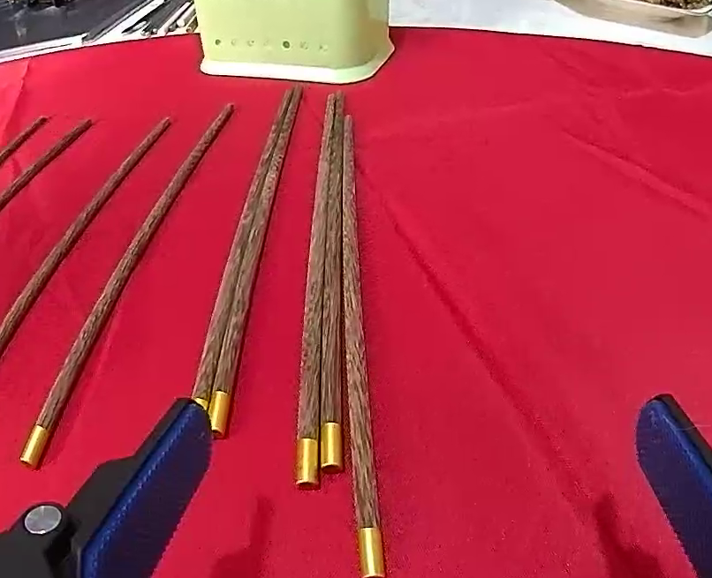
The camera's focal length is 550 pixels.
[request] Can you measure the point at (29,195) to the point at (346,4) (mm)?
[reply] 235 mm
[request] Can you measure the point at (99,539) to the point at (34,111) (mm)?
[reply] 418 mm
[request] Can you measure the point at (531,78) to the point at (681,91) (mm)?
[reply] 120 mm
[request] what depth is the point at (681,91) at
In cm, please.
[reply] 33.3 cm
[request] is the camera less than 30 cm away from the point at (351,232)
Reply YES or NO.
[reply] YES
